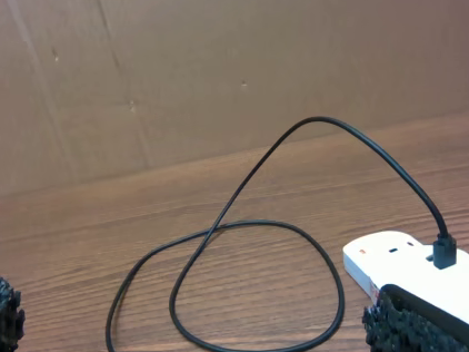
Is the white elongated plastic power strip at pixel x=386, y=257 less than 0.4 meters from where the fingers end?

Yep

